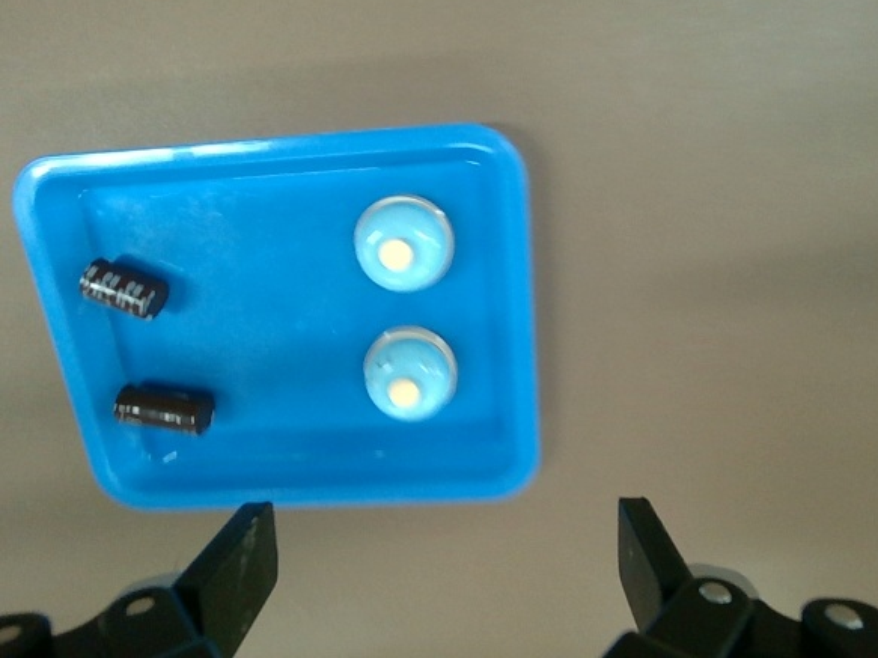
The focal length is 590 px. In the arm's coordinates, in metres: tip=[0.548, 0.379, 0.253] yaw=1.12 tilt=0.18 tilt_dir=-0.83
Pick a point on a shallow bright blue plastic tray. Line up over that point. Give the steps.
Shallow bright blue plastic tray: at (521, 312)
Spot straight below the gripper: (490, 283)
Error right in the picture: about 0.022 m
Error up in the picture: about -0.011 m
Picture right, in the arm's axes = (cos(yaw), sin(yaw)) = (cos(1.12), sin(1.12)) = (0.436, 0.900)
Picture up, in the arm's axes = (-sin(yaw), cos(yaw)) = (-0.900, 0.436)
Move = error right * picture right + error up * picture up = 0.022 * (0.436, 0.900) + (-0.011) * (-0.900, 0.436) = (0.019, 0.015) m
New position = tip + move = (0.548, 0.379) + (0.019, 0.015) = (0.567, 0.394) m
Distance to move = sqrt(0.019^2 + 0.015^2) = 0.024 m
Already lined up (within 0.02 m)? 0.024 >= 0.02, so no
